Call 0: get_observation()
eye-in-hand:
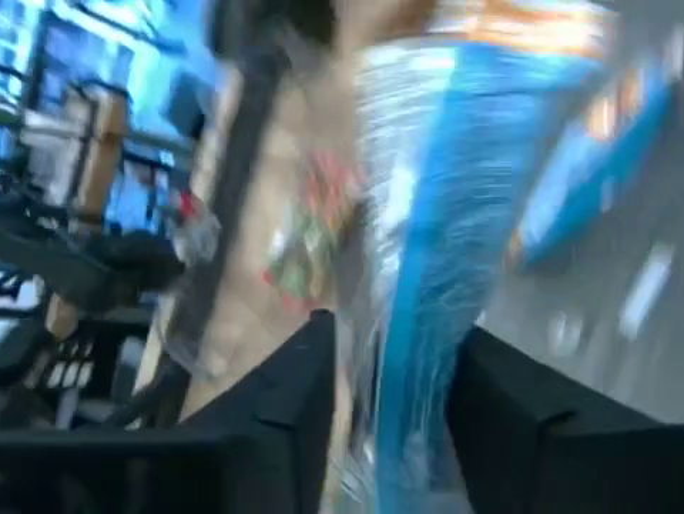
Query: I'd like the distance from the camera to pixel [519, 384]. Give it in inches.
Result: About 2.7 inches.
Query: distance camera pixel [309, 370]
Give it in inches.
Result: About 2.9 inches.
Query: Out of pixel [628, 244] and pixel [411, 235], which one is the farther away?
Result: Pixel [628, 244].
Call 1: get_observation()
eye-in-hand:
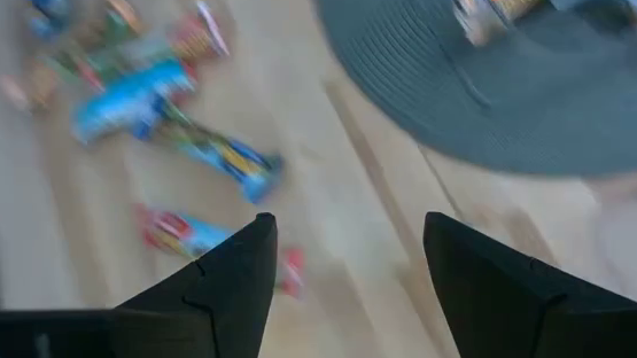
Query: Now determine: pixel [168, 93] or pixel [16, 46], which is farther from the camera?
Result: Pixel [16, 46].
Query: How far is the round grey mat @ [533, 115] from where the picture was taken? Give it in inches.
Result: About 10.6 inches.
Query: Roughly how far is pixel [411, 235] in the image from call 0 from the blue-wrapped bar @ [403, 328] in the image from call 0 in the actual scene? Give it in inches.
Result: About 0.7 inches.
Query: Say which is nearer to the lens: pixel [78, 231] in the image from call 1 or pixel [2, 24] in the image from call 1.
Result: Pixel [78, 231] in the image from call 1.
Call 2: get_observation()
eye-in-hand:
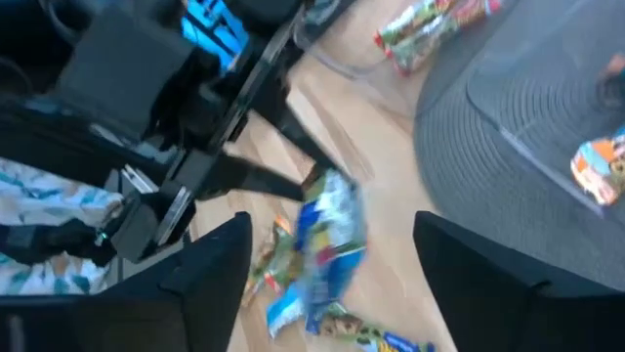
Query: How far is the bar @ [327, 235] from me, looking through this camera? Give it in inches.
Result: About 4.7 inches.
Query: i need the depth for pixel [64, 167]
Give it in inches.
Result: About 20.4 inches.
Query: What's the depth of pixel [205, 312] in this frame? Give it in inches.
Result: About 2.7 inches.
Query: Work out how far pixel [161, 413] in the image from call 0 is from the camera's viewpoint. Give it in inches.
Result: About 23.9 inches.
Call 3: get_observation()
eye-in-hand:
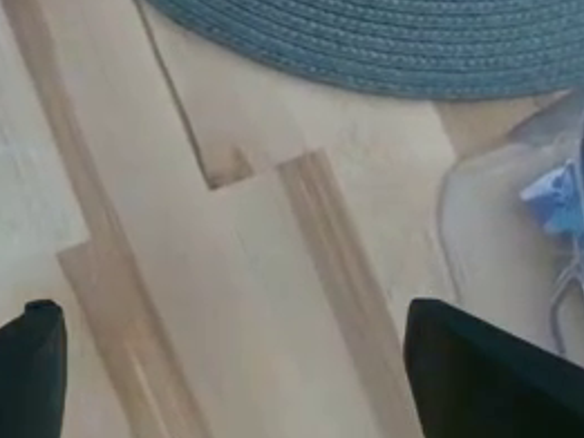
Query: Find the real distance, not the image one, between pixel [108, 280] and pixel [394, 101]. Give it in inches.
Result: About 4.8 inches.
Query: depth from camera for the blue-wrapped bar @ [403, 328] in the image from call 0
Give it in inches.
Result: About 3.4 inches.
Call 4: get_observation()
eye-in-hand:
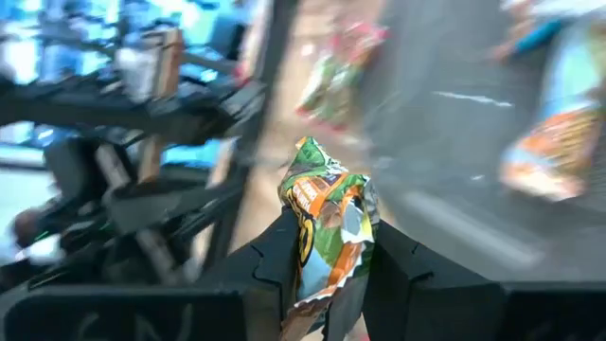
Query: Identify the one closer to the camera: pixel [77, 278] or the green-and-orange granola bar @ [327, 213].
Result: The green-and-orange granola bar @ [327, 213].
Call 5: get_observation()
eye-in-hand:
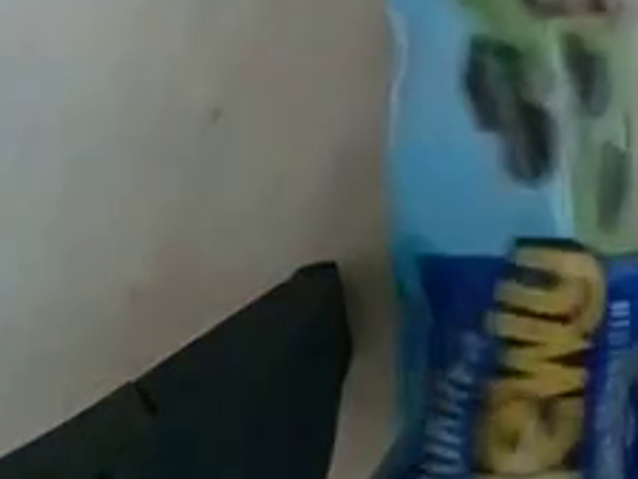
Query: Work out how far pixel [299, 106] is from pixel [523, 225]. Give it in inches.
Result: About 1.3 inches.
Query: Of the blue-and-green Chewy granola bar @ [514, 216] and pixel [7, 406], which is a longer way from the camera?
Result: Pixel [7, 406].
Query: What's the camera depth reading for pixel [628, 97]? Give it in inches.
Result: About 3.9 inches.
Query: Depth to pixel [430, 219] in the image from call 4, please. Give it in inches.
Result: About 11.1 inches.
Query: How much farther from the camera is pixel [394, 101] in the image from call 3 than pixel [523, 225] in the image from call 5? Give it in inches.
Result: 7.4 inches.
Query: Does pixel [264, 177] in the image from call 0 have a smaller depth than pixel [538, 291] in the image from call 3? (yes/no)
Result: No.
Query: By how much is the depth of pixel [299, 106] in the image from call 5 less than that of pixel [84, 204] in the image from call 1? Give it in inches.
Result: 8.6 inches.
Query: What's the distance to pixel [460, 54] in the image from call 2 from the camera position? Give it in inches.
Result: About 14.3 inches.
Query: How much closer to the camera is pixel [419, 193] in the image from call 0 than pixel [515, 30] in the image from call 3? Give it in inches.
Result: 7.7 inches.
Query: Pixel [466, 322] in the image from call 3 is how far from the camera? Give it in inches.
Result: About 4.0 inches.
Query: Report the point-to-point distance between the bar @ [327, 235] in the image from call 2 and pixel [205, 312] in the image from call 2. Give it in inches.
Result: About 2.4 inches.
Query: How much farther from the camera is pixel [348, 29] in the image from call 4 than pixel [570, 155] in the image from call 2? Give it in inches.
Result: 5.2 inches.
